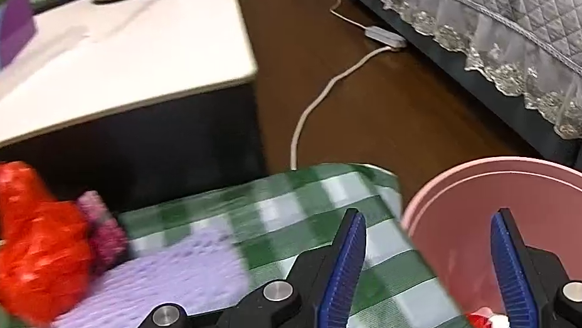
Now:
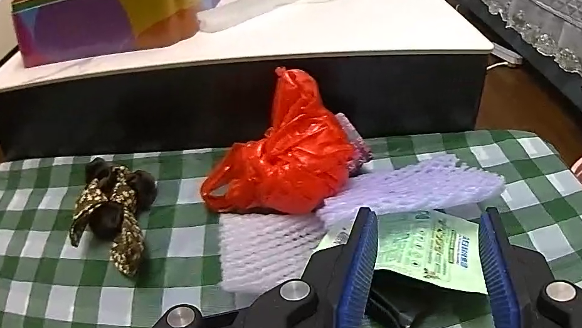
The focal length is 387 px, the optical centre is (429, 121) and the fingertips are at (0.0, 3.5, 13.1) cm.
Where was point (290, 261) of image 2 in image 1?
out of view
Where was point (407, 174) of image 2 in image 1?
[162, 263]
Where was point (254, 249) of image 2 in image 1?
out of view
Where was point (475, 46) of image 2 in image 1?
[239, 73]
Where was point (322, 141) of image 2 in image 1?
[35, 252]
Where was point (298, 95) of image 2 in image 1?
[9, 198]
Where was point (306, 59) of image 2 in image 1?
[66, 128]
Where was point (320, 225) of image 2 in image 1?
out of view
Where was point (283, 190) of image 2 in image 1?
[22, 309]
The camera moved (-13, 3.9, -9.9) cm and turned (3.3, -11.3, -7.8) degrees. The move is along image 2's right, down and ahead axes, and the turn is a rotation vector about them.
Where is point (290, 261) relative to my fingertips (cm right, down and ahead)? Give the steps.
Match in image 1: out of view, so can't triangulate
Estimated depth ~ 22.5 cm
Right of the camera ~ -8.9 cm
Down from the camera ~ 9.0 cm
From the fingertips = (right, down, depth) - fingertips = (-8.9, 9.0, 22.5) - (0.0, 3.5, 13.1) = (-8.9, 5.5, 9.4) cm
Between the fingers? no
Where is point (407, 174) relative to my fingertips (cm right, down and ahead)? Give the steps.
Match in image 1: (162, 263)
Lens distortion: too large to triangulate
Estimated depth ~ 32.0 cm
Right of the camera = (x - centre x) * depth / focal length = (407 - 429) * 32.0 / 387 = -1.8 cm
Down from the camera = (y - centre y) * depth / focal length = (174 - 121) * 32.0 / 387 = 4.4 cm
From the fingertips = (right, down, depth) - fingertips = (-1.8, 4.4, 32.0) - (0.0, 3.5, 13.1) = (-1.8, 0.9, 18.9) cm
Between the fingers? no
